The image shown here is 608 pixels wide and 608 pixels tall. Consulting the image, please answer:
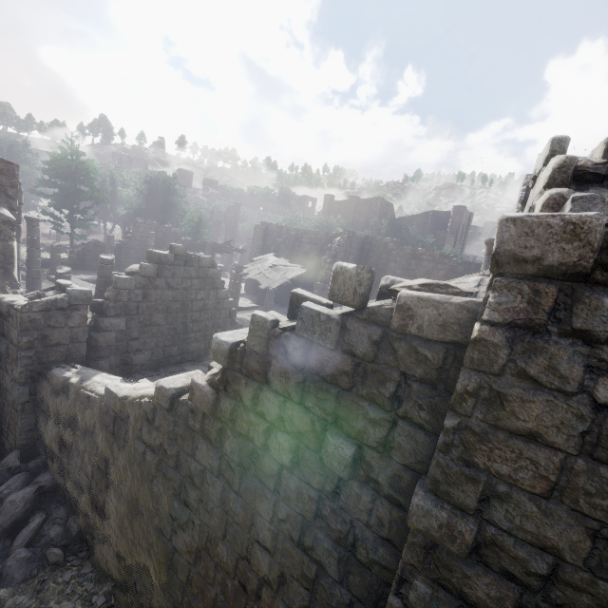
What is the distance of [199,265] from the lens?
10883 millimetres

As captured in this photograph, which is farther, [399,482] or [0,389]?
[0,389]

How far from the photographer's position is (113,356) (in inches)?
358

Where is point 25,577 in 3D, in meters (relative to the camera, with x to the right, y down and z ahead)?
(-5.20, 5.10, 5.67)

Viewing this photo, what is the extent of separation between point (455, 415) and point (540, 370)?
0.65 metres

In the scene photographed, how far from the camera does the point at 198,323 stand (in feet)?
37.8

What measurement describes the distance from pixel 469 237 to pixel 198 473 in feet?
268

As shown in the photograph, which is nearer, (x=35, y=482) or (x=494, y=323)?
(x=494, y=323)

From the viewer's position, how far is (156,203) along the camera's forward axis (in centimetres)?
4856

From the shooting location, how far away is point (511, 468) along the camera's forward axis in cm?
212

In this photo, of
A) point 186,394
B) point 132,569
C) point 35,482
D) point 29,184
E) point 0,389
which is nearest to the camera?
point 186,394

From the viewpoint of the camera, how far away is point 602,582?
1.90 meters

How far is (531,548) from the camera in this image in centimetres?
209

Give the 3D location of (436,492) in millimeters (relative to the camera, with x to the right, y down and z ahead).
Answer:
(1049, 1493, 2406)

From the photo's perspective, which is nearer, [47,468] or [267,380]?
[267,380]

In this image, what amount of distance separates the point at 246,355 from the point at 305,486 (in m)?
1.66

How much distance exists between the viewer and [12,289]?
951 centimetres

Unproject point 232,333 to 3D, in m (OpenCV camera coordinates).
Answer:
(-1.01, 0.42, 4.27)

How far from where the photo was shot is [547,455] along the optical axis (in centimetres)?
201

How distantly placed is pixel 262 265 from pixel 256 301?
12.4 feet

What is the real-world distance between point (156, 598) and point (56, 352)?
569 cm

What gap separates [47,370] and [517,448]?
9305 millimetres

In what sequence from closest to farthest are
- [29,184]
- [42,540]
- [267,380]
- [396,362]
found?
[396,362], [267,380], [42,540], [29,184]
